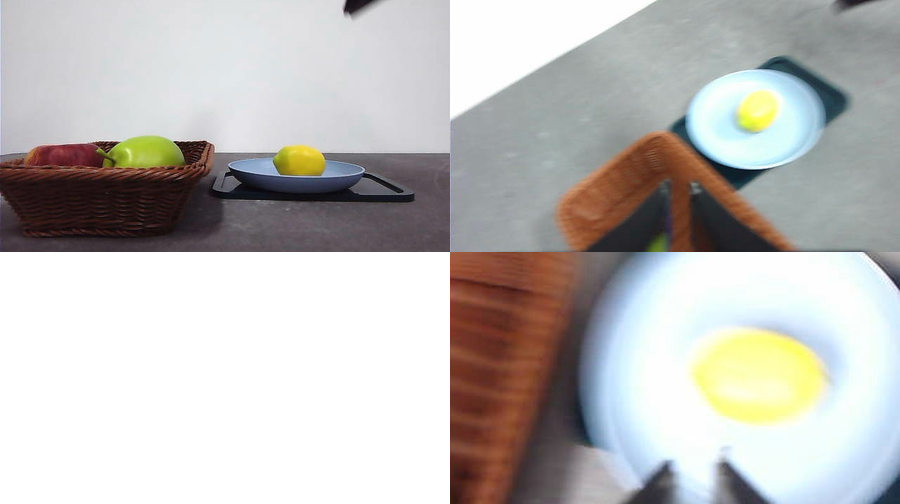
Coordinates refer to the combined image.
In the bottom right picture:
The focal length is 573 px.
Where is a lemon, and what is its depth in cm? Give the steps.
Location: (759, 375)
Edges: (692, 378), (828, 378)
Span in pixels = 828 - 692 = 136 px
Real span ≈ 7.6 cm
Depth = focal length * real span / span in pixels = 573 * 7.6 / 136 = 32.0 cm
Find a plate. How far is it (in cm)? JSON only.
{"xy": [649, 313], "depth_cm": 38.4}
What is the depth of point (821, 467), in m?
0.340
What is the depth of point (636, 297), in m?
0.380
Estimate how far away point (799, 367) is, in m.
0.314
